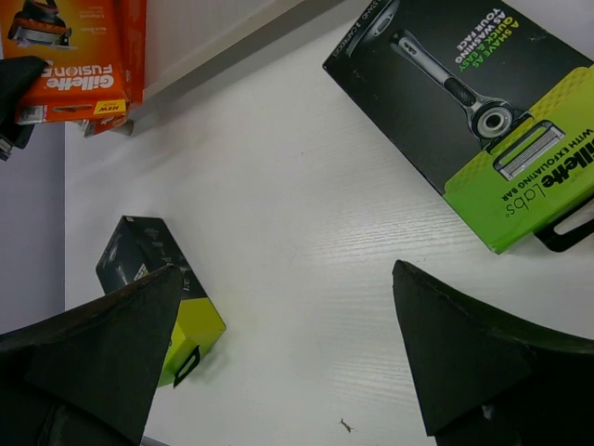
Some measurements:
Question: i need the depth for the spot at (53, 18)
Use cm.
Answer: Roughly 35.8 centimeters

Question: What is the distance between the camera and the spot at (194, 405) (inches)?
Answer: Roughly 16.7 inches

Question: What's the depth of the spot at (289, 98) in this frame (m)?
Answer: Roughly 0.363 meters

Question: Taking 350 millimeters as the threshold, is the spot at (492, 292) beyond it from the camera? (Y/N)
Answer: N

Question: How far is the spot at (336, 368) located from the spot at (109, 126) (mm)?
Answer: Roughly 357 millimeters

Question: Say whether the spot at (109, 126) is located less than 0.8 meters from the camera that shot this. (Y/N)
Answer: Y

